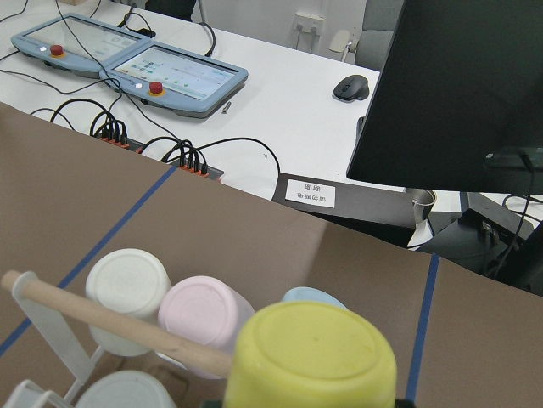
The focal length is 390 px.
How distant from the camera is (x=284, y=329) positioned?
0.13 metres

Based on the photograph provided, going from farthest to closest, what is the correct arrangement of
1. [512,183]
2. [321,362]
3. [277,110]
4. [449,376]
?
[277,110] > [512,183] > [449,376] > [321,362]

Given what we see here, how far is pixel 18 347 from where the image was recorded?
1.323ft

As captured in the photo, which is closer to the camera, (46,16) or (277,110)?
(277,110)

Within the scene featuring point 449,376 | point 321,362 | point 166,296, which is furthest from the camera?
point 449,376

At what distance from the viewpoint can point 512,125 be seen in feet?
1.57

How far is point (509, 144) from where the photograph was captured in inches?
19.92

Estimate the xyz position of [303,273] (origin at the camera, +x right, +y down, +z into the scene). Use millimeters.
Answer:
(39, 88, 492)

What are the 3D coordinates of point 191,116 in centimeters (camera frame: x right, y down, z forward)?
(-18.0, -19.2, 86.9)

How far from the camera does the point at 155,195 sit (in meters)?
0.56

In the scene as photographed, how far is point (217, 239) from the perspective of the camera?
1.701ft

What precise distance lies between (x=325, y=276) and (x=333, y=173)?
334mm

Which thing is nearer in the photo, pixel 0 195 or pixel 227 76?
pixel 0 195

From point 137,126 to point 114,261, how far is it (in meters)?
0.61

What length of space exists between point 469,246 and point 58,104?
876 millimetres

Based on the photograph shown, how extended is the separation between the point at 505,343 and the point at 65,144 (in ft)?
2.21

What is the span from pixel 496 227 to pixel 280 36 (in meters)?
2.12

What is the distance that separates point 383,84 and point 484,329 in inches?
12.12

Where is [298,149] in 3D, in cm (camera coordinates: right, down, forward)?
(5.4, -11.3, 83.1)

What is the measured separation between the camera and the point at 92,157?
1.998 feet

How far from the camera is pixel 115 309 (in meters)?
0.27

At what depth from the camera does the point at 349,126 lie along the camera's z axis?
2.965ft

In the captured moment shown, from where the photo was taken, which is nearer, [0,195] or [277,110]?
[0,195]
